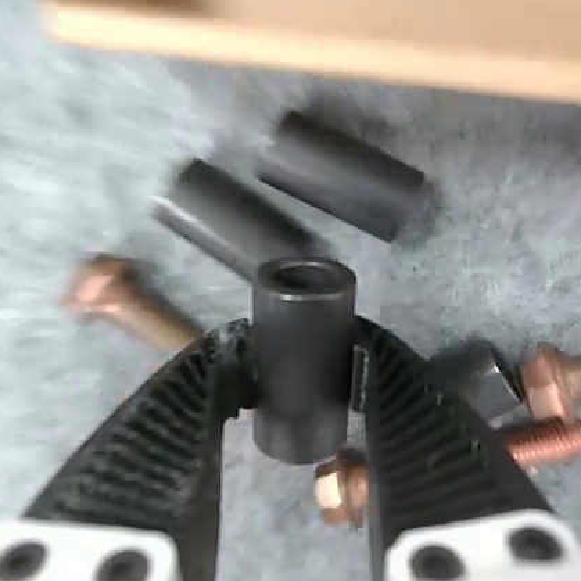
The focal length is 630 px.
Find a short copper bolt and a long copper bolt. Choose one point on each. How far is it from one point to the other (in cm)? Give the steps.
Short copper bolt: at (104, 289), depth ≈ 16.4 cm
Long copper bolt: at (558, 380), depth ≈ 15.1 cm
Offset in the image plane ≈ 11.5 cm
Depth offset = 16.4 − 15.1 = 1.3 cm
Straight-line distance = √(offset in the image plane² + depth offset²) = √(11.5² + 1.3²) = 11.6 cm
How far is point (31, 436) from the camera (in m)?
0.19
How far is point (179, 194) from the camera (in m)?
0.15
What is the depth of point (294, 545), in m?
0.19
